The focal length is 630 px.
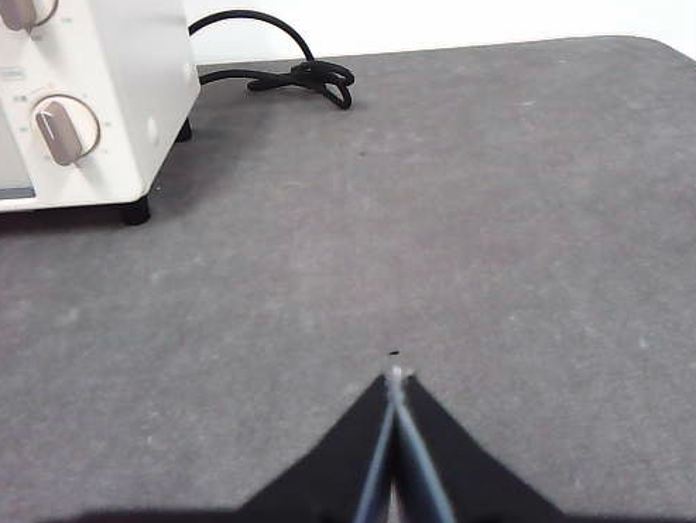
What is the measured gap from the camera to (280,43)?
0.741 metres

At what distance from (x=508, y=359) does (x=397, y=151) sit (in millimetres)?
253

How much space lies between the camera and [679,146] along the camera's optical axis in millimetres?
484

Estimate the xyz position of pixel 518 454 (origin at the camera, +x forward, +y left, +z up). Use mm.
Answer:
(257, -70, -79)

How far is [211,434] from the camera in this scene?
0.923 ft

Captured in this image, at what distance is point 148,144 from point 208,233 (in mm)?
67

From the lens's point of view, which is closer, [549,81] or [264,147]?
[264,147]

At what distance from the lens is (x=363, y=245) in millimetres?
400

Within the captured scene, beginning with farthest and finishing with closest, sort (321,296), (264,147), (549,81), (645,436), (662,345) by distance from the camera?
1. (549,81)
2. (264,147)
3. (321,296)
4. (662,345)
5. (645,436)

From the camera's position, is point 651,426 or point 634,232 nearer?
point 651,426

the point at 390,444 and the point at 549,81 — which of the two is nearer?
the point at 390,444

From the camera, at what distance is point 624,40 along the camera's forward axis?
0.731 metres

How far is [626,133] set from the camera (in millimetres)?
512

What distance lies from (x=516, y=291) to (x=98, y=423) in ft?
0.712

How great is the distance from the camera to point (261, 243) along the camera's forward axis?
16.14 inches

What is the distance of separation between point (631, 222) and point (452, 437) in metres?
0.344

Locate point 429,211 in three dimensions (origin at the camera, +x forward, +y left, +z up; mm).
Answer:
(428, -55, 34)

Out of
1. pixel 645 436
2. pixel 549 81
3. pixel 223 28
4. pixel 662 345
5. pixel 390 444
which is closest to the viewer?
pixel 390 444

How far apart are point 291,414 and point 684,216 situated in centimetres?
28.4

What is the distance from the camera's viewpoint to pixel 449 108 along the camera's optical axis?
588 mm

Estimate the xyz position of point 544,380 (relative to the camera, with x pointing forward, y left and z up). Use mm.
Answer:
(289, -91, -56)

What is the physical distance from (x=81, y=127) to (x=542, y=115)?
1.226ft

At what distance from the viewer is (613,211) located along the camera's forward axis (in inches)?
16.15
